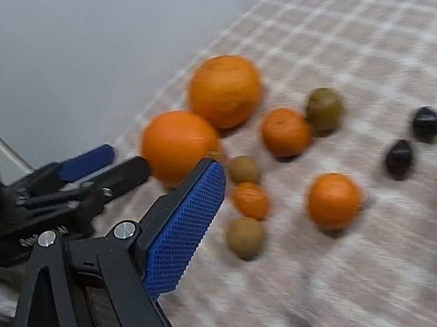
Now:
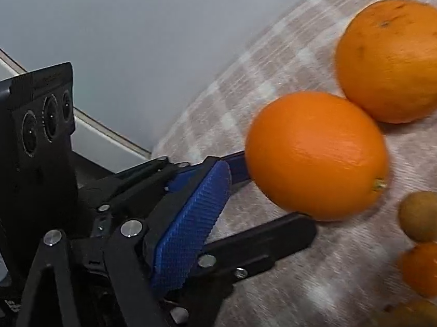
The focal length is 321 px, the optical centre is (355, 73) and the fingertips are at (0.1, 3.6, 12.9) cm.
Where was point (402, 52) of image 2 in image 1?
[216, 80]
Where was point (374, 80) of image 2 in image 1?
[202, 98]
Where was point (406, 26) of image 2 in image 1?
[219, 67]
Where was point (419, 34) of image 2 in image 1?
[226, 69]
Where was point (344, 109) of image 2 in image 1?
[188, 117]
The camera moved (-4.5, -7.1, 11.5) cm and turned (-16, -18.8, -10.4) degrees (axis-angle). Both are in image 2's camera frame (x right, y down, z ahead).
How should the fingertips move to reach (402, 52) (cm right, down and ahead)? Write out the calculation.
Match in image 1: (216, 80)
Lens distortion: large, but it mostly cancels out here
Corrected for the turn = (216, 80) rotated by (16, 18.8, 10.4) degrees = (335, -24)
Parallax in y = -24 - 52 = -76 px
Pixels from centre = -24 - 73 = -97 px
Depth = (focal length * move down - pixels from centre * move ahead) / parallax = (321 * (-7.1) - (-97) * 11.5) / (-76) = (-2279.1 - (-1115.5)) / (-76) = -1163.6 / (-76) = 15.3 cm
Right of the camera = (x - centre x) * depth / focal length = (402 - 355) * 15.3 / 321 = 2.2 cm
Down from the camera = (y - centre y) * depth / focal length = (52 - 73) * 15.3 / 321 = -1.0 cm
Offset = (right, down, depth) - fingertips = (2.2, -1.0, 15.3) - (0.1, 3.6, 12.9) = (2.1, -4.6, 2.4) cm
If I closed now, would that point be between the fingertips? no
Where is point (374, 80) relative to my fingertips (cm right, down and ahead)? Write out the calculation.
Match in image 1: (202, 98)
Lens distortion: large, but it mostly cancels out here
Corrected for the turn = (202, 98) rotated by (16, 18.8, 10.4) degrees = (321, -8)
Parallax in y = -8 - 80 = -88 px
Pixels from centre = -8 - 73 = -81 px
Depth = (focal length * move down - pixels from centre * move ahead) / parallax = (321 * (-7.1) - (-81) * 11.5) / (-88) = (-2279.1 - (-931.5)) / (-88) = -1347.6 / (-88) = 15.3 cm
Right of the camera = (x - centre x) * depth / focal length = (374 - 355) * 15.3 / 321 = 0.9 cm
Down from the camera = (y - centre y) * depth / focal length = (80 - 73) * 15.3 / 321 = 0.3 cm
Offset = (right, down, depth) - fingertips = (0.9, 0.3, 15.3) - (0.1, 3.6, 12.9) = (0.8, -3.3, 2.4) cm
If I closed now, would that point be between the fingertips? no
